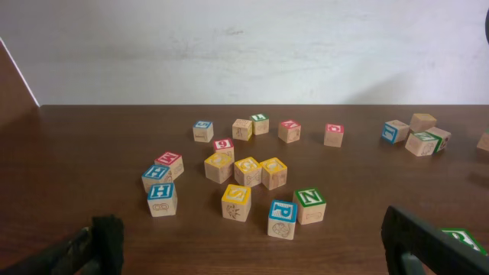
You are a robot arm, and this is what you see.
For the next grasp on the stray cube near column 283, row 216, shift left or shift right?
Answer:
right
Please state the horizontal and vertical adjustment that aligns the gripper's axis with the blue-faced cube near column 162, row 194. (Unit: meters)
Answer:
left: 0.102, then down: 0.126
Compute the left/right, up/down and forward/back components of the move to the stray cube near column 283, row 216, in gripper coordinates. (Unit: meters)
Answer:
right: 0.043, then down: 0.129, then forward: 0.140
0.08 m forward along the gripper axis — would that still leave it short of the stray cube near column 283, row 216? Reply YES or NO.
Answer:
YES
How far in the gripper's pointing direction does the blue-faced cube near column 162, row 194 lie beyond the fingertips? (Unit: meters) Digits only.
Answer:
0.174
